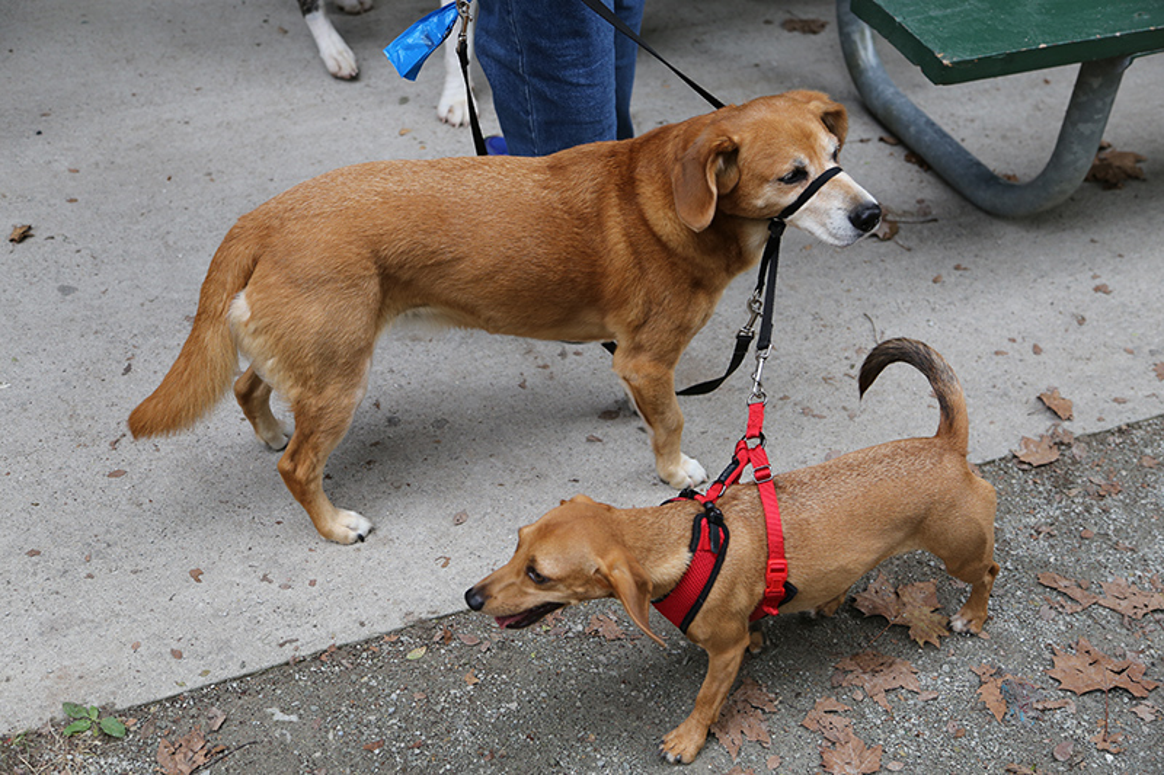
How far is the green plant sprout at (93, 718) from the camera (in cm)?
284.6
